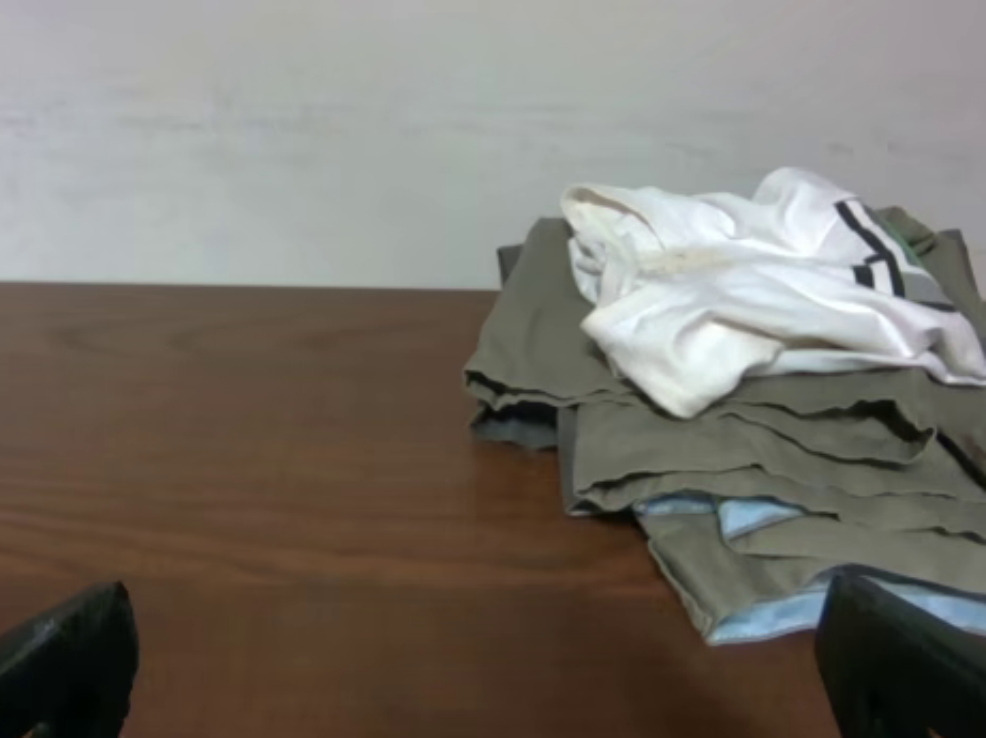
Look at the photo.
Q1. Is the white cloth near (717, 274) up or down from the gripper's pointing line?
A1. Shift down.

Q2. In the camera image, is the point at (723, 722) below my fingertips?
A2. Yes.

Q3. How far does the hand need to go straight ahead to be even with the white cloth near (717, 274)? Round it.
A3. The white cloth near (717, 274): 29 cm.

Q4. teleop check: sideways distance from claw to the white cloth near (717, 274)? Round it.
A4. Looks like 13 cm right.

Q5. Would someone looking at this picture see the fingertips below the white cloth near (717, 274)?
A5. Yes.

